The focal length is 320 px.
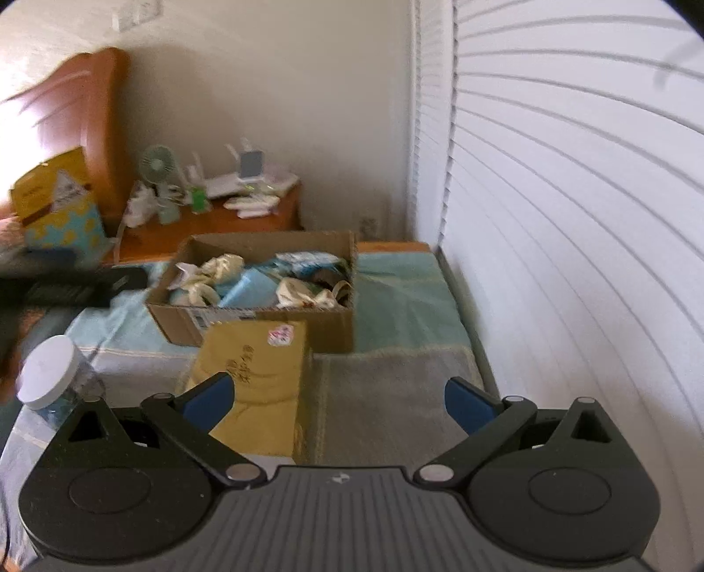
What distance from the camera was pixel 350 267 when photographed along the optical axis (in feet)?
1.228

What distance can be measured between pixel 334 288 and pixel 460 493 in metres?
0.286

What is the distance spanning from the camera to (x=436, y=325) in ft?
1.158

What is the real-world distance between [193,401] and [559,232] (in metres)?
0.234

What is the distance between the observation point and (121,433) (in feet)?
0.198

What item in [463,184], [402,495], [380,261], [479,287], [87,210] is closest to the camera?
[402,495]

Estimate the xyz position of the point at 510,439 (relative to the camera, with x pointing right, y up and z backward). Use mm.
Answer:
(40, -33, -66)

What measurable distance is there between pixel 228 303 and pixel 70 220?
2.456 ft

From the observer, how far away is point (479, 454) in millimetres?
60

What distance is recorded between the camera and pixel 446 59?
0.342 meters

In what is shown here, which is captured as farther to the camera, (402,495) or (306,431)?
(306,431)

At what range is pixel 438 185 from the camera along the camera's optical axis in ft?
1.555

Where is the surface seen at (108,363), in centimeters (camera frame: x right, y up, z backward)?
(-29.4, -7.8, -33.2)

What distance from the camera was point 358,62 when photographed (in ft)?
2.400

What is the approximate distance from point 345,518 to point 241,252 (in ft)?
1.326

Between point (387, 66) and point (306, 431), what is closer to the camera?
point (306, 431)

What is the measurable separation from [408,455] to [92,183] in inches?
39.99

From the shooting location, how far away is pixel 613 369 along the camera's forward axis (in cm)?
13.2

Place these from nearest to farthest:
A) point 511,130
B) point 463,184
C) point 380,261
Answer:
point 511,130, point 463,184, point 380,261

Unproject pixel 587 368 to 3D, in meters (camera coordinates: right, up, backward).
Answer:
(0.152, -0.041, -0.158)

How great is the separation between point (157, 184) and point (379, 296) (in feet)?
2.268

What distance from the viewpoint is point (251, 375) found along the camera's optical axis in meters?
0.241

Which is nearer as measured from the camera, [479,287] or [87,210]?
[479,287]
